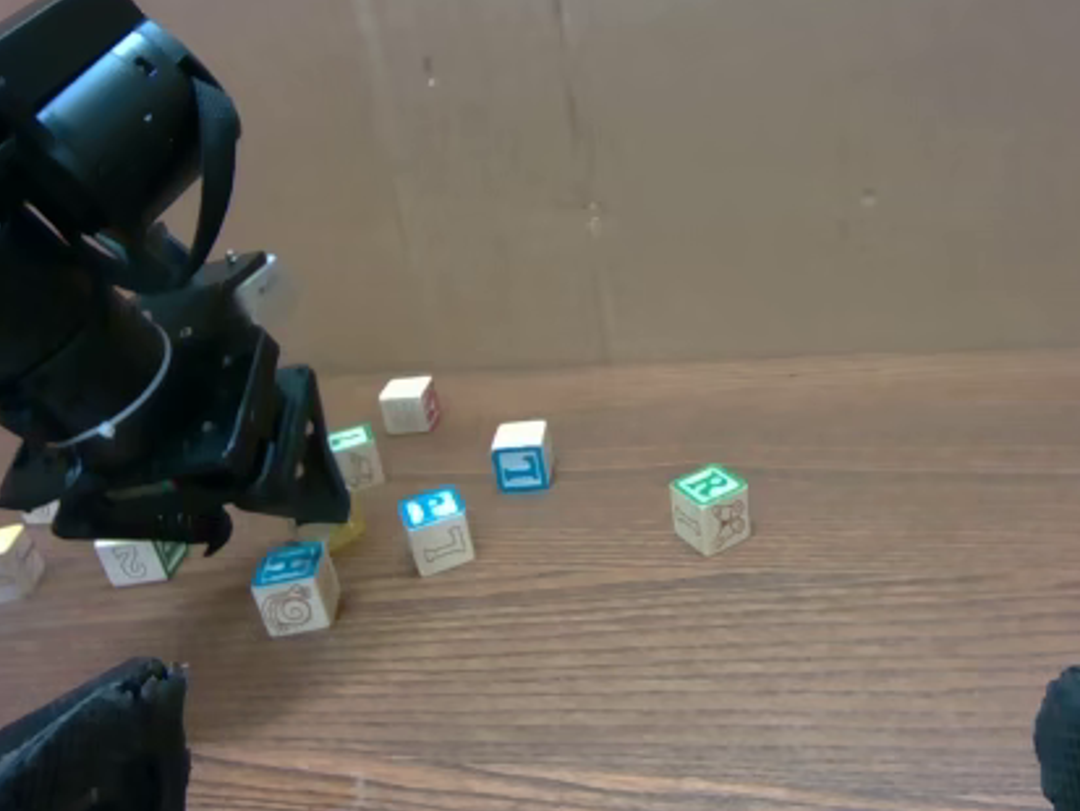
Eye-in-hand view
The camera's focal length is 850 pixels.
For a 8 cm opening, is the green-faced cube at x=709, y=493 narrow enough?
Yep.
I need the actual distance from the wooden cube at x=296, y=584 to the green-faced cube at x=709, y=493, not the on-screen one.
19.9 cm.
